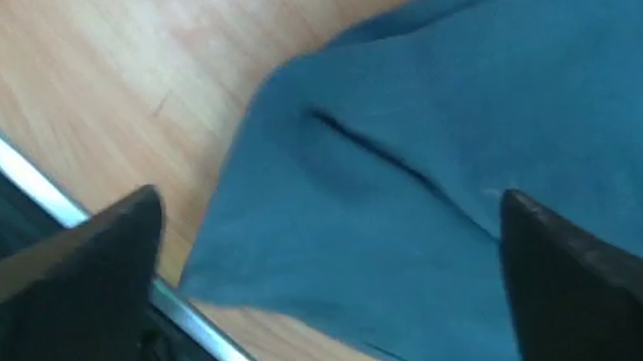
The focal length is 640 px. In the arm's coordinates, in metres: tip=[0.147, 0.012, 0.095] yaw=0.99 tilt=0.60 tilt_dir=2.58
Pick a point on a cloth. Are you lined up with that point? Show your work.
Cloth: pixel (640, 72)
Where the gripper would land if it went straight down: (334, 120)
Offset right in the picture ≈ 0.109 m
Offset up in the picture ≈ 0.018 m
Picture right, in the arm's axes = (cos(yaw), sin(yaw)) = (cos(0.99), sin(0.99)) = (0.549, 0.836)
Picture up, in the arm's axes = (-sin(yaw), cos(yaw)) = (-0.836, 0.549)
Move = offset right × picture right + offset up × picture up = 0.109 × (0.549, 0.836) + 0.018 × (-0.836, 0.549) = (0.045, 0.101) m
New position = tip + move = (0.147, 0.012) + (0.045, 0.101) = (0.192, 0.113) m
Length of the move = √(0.045² + 0.101²) = 0.111 m
Lined up (within 0.02 m)? 0.111 ≥ 0.02, so no
